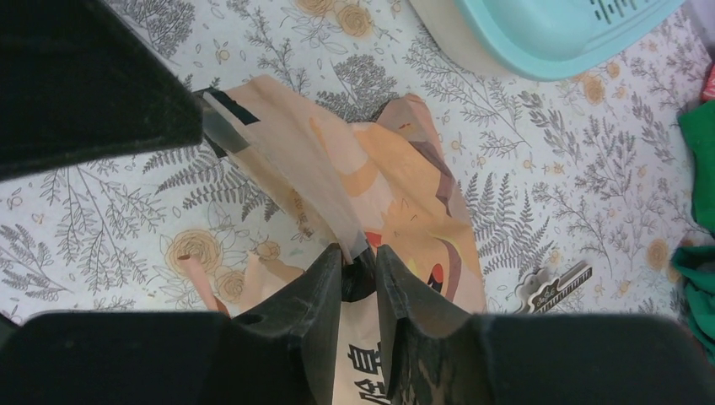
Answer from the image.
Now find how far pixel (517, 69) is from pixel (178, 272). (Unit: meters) 0.299 m
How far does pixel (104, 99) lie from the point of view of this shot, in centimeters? 8.0 cm
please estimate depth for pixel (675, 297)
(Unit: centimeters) 46.3 cm
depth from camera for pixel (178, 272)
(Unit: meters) 0.285 m
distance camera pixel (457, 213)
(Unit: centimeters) 28.2 cm
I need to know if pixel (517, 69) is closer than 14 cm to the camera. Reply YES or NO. NO
